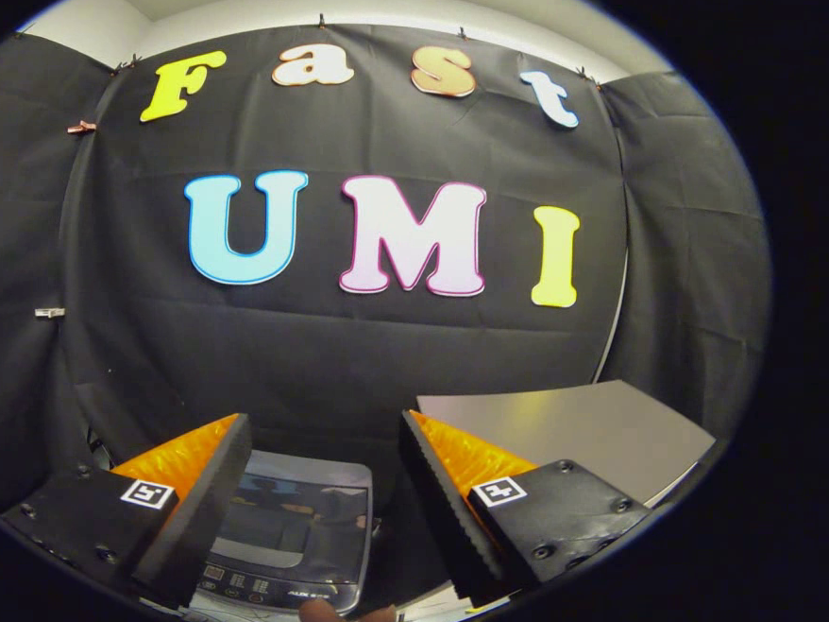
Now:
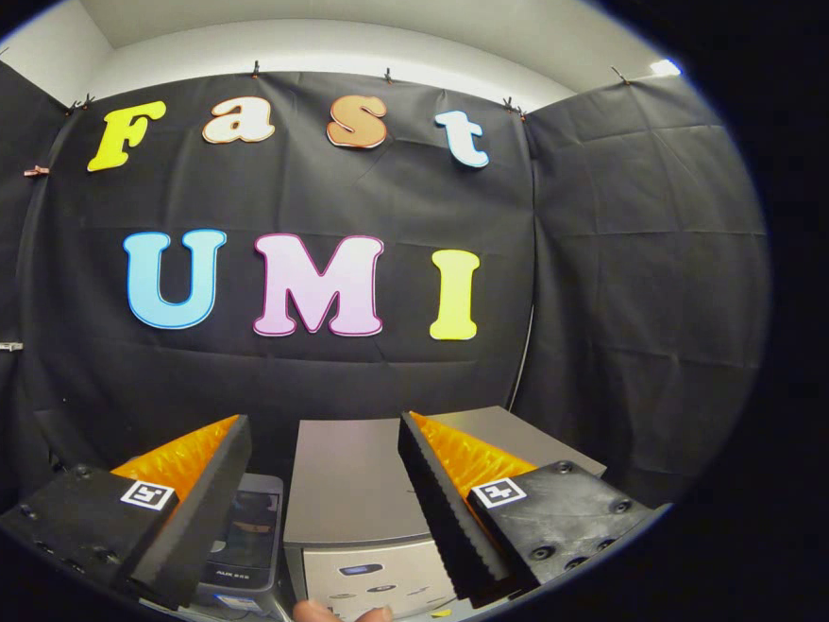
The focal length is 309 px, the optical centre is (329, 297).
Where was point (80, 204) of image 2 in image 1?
[133, 155]
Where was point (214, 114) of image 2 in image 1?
[283, 60]
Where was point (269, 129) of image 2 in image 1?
[348, 73]
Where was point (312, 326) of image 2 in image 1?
[408, 282]
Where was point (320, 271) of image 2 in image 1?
[418, 219]
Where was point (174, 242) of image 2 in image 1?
[245, 185]
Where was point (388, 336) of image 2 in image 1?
[489, 297]
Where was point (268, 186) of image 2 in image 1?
[353, 127]
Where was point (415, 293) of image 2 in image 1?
[518, 251]
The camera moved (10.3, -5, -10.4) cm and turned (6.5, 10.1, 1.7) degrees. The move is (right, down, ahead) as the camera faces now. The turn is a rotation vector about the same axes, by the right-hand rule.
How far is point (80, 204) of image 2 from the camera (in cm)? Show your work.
Same point in image 1: (133, 155)
Lens distortion: too large to triangulate
Depth ≈ 77.8 cm
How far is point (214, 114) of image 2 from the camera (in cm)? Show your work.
Same point in image 1: (283, 60)
Lens distortion: too large to triangulate
Depth ≈ 83.5 cm
